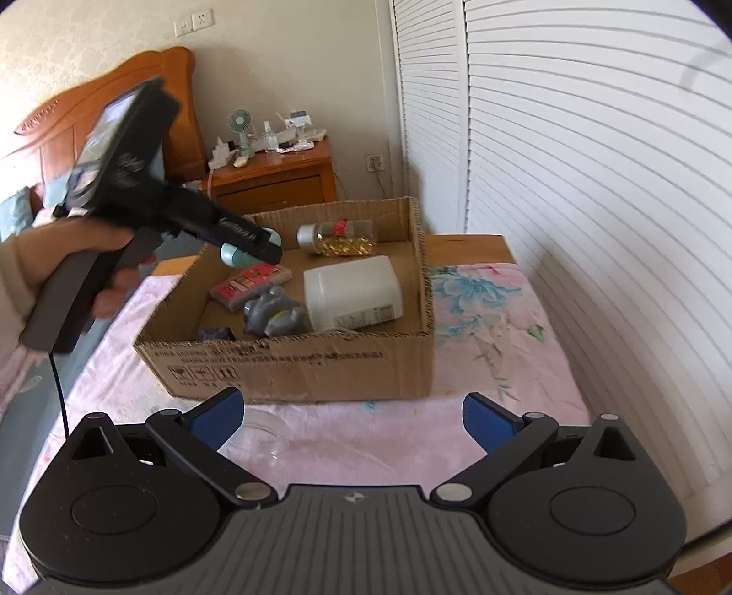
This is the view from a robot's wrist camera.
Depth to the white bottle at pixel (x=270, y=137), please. approximately 118.4 centimetres
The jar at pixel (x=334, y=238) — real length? approximately 9.9 centimetres
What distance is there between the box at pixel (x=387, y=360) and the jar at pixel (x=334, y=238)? approximately 21.9 centimetres
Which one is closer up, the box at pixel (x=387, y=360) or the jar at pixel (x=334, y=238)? the box
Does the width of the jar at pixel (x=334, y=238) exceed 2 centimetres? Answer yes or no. yes
